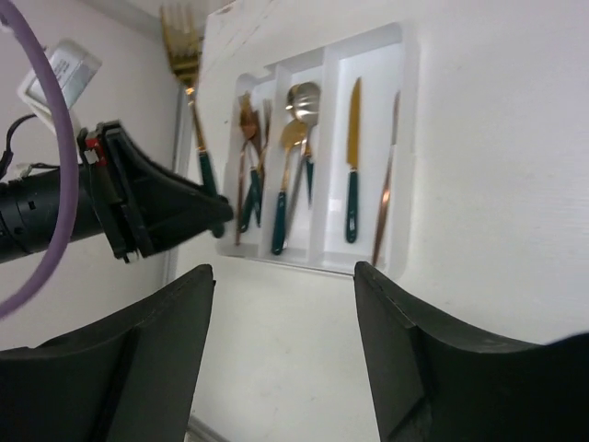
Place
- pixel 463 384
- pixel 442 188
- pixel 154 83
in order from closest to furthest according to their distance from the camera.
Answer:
pixel 463 384, pixel 442 188, pixel 154 83

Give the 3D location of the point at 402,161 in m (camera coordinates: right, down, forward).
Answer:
(0.111, -0.065, 0.379)

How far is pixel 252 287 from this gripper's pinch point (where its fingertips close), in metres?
0.381

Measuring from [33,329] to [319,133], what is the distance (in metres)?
0.575

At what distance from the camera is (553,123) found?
0.303m

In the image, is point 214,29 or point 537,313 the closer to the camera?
point 537,313

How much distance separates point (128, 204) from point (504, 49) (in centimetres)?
35.6

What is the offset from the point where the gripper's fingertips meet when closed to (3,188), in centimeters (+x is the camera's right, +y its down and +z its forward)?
(-19.9, -4.4, 10.1)

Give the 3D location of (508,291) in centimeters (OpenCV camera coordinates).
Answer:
(18.4, 5.9, 31.3)

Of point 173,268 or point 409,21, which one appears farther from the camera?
point 173,268

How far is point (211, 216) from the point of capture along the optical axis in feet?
1.035

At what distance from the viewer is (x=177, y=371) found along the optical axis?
0.103 meters

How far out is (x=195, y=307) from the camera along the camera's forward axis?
0.398 ft

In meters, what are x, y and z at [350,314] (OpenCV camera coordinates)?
(0.061, 0.103, 0.413)

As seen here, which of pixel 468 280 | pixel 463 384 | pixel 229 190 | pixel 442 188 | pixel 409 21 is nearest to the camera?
pixel 463 384

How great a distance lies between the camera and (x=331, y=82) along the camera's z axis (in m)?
0.442

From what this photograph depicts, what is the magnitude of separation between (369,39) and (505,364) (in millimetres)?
431

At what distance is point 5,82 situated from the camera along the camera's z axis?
1.832ft

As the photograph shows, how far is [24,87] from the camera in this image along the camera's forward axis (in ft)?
0.724

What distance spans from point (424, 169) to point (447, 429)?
0.339m

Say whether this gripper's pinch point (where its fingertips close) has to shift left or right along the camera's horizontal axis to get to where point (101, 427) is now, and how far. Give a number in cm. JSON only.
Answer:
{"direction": "left", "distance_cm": 3.1}

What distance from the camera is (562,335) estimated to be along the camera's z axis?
28.6cm

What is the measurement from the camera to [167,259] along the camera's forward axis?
717mm

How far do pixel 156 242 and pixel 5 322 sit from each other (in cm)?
47.3

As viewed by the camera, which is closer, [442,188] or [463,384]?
[463,384]

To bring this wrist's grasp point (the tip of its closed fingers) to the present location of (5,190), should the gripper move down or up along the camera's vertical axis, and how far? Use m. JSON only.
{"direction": "up", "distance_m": 0.042}

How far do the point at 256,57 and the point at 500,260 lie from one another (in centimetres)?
44.9
